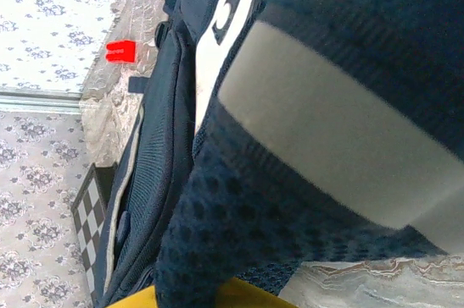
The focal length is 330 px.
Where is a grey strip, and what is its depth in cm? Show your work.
Position in the image: (306, 110)
Edges: (305, 177), (369, 91)
Span in pixels = √((369 - 305)² + (177 - 91)²) = 107 px
Real span ≈ 1.5 cm
Distance from the camera = focal length × real span / span in pixels = 330 × 1.5 / 107 = 4.6 cm
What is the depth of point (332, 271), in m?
0.257
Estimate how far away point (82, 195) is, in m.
0.626
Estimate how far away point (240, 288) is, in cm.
8.3
